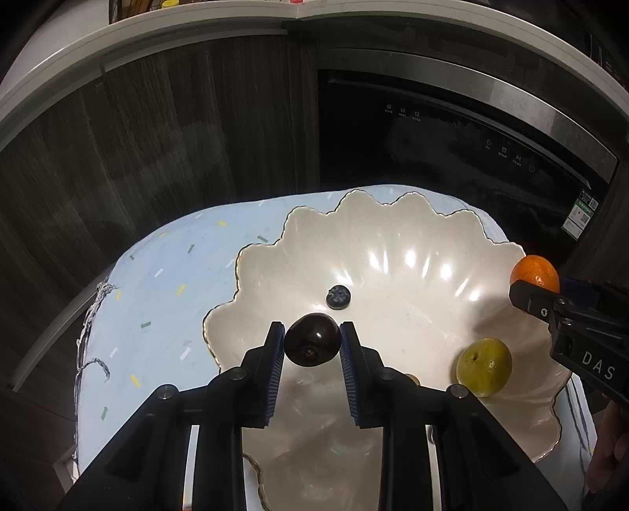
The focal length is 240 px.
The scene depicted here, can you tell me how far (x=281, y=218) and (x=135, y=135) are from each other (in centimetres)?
27.9

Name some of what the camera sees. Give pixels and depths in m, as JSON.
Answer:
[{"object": "cream scalloped bowl", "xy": [393, 236], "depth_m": 0.231}, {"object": "blueberry", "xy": [338, 296], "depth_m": 0.210}, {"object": "dark cherry", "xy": [313, 340], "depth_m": 0.104}, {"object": "yellow-green fruit", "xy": [484, 366], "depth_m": 0.129}, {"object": "light blue cloth", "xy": [165, 299], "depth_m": 0.230}]

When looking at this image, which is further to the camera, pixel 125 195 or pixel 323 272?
pixel 125 195

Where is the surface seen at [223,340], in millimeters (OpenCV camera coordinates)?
(-58, 48, 145)

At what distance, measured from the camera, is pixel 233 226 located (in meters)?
0.306

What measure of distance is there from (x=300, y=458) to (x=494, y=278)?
0.228 meters

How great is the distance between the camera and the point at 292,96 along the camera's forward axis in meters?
0.438

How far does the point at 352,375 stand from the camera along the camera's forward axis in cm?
7.9

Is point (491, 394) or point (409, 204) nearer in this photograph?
point (491, 394)

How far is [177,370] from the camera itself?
18.0cm

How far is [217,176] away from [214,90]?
175 millimetres

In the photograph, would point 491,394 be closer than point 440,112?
Yes

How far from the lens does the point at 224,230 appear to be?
301mm

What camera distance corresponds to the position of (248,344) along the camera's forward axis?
164 mm

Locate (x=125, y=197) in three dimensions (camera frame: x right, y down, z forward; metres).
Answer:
(-0.310, -0.116, 0.301)

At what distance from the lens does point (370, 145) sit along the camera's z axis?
44.1cm

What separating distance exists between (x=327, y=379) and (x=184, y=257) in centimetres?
22.1

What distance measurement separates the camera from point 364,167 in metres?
0.493
